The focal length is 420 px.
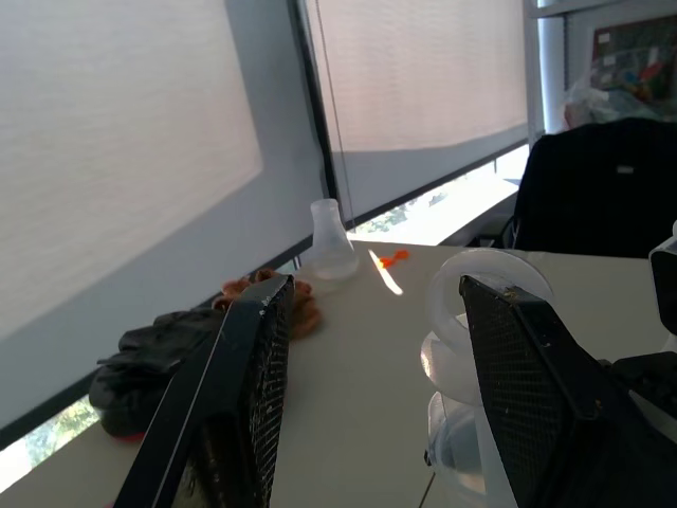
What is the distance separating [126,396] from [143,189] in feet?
1.43

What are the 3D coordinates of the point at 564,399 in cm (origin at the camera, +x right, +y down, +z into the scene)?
(3.3, 2.1, 6.1)

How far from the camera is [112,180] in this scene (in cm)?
72.4

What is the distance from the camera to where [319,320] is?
0.62 meters

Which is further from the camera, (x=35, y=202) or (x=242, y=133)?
(x=242, y=133)

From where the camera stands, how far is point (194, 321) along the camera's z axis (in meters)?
0.54

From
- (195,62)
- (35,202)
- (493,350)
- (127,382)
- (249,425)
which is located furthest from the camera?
(195,62)

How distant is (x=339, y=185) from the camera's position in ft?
3.87

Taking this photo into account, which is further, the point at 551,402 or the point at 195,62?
the point at 195,62

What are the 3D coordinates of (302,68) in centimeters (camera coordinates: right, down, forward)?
(-9.1, -46.5, 103.5)

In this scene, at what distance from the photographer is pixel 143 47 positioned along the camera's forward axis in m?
0.74

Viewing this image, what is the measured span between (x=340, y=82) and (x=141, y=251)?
0.68 metres

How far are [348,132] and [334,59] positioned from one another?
0.631 feet

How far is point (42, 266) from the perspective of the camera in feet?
2.12

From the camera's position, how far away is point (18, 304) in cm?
62.1

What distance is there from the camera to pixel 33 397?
64.1 cm

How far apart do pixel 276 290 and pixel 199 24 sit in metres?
0.91

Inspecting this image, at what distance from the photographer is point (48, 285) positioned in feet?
2.14

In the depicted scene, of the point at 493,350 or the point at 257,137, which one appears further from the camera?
the point at 257,137

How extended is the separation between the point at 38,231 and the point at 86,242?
7.1 centimetres

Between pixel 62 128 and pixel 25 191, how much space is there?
4.53 inches

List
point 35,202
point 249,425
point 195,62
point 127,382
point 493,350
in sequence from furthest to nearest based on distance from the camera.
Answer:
point 195,62 > point 35,202 > point 127,382 > point 493,350 > point 249,425

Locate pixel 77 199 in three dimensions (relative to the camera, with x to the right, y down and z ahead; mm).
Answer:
(-429, -92, 682)
